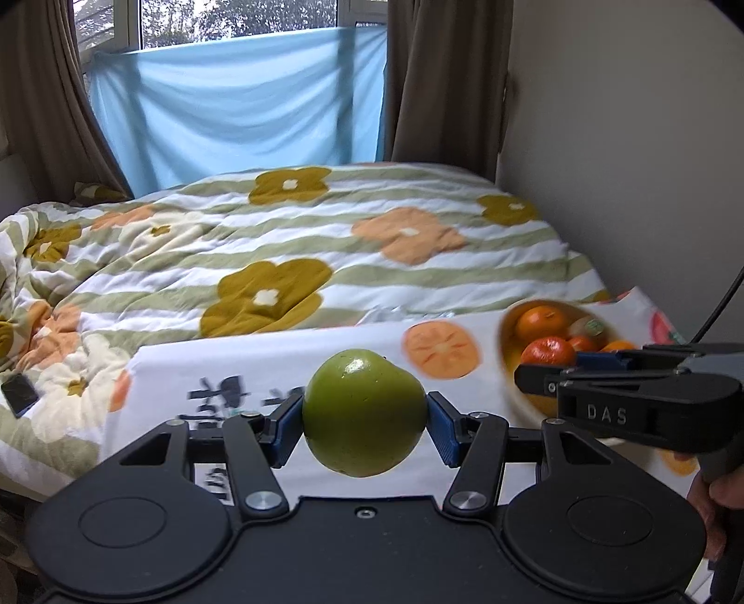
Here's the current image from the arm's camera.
Versus the bowl at (533,407), is the green apple at (365,410) further right or further left in the image?
a) right b) left
b
Is the green apple at (365,410) wider than a width of 7cm?
a) No b) Yes
a
When the green apple at (365,410) is moved over to the bowl at (533,407), does it end up farther from the camera or closer to it?
a) closer b) farther
b
